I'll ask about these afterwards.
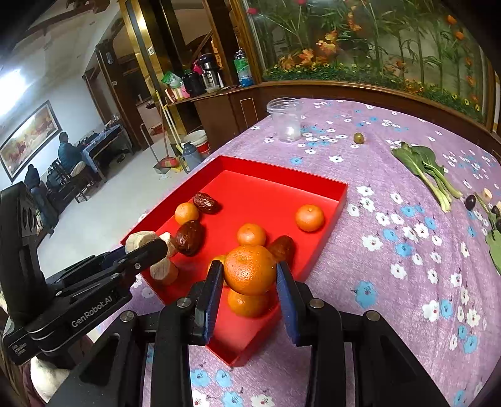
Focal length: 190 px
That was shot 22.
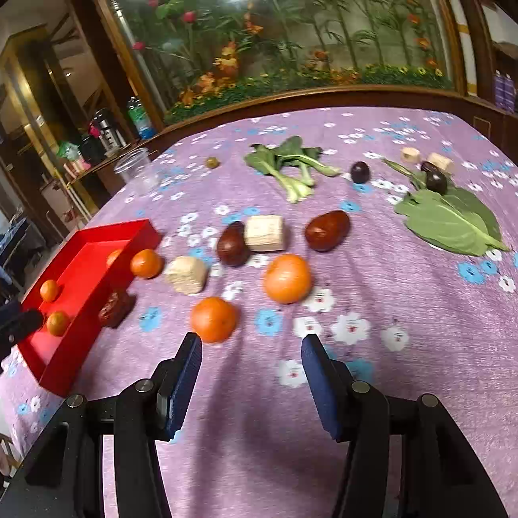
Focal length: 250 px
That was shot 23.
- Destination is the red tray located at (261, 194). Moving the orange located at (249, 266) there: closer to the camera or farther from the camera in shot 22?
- Farther.
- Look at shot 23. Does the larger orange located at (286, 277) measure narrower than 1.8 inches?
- Yes.
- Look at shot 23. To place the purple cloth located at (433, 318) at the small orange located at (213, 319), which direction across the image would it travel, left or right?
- Left.
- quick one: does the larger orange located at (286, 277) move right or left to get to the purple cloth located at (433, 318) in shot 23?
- Right.
